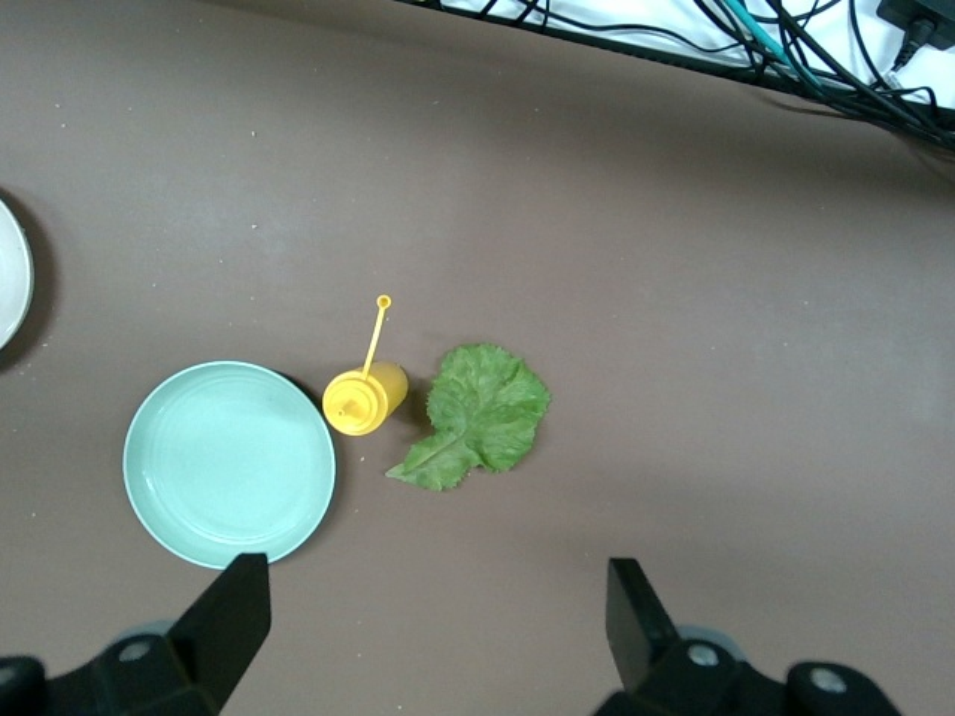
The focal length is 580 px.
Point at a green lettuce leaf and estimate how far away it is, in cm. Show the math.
Position in the image: (478, 415)
Edge pixels: (444, 490), (511, 353)
Size in pixels = √((511 − 444)² + (490 − 353)²) = 153 px
Actual size ≈ 14.6 cm
Distance from the camera = focal length × actual size ÷ size in pixels = 580 × 14.6 ÷ 153 = 55.3 cm
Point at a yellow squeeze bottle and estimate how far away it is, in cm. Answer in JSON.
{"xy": [361, 399], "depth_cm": 40.9}
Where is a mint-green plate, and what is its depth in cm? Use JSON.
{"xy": [229, 464], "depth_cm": 55.4}
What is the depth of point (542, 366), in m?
0.56
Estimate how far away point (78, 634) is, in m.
0.57
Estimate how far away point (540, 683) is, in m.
0.57
